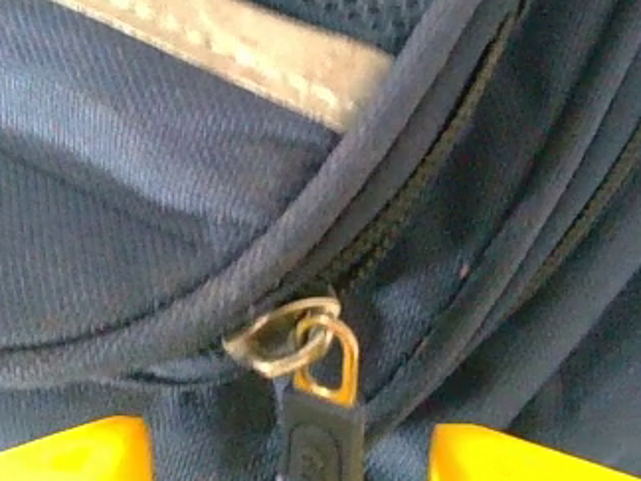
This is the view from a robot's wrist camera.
[INFO] nearer item, the point at [392, 145] vs the point at [457, 282]: The point at [392, 145].
[INFO] lens-to-point at [161, 24] distance: 86 mm.
[INFO] viewer distance to the point at [186, 111]: 85 mm.
[INFO] the point at [121, 191] depth (from camera): 90 mm.
[INFO] point-to-point distance the point at [117, 145]–the point at [392, 145]: 31 mm.
[INFO] viewer distance to the point at [232, 236]: 86 mm.
[INFO] range to the point at [117, 145]: 88 mm.
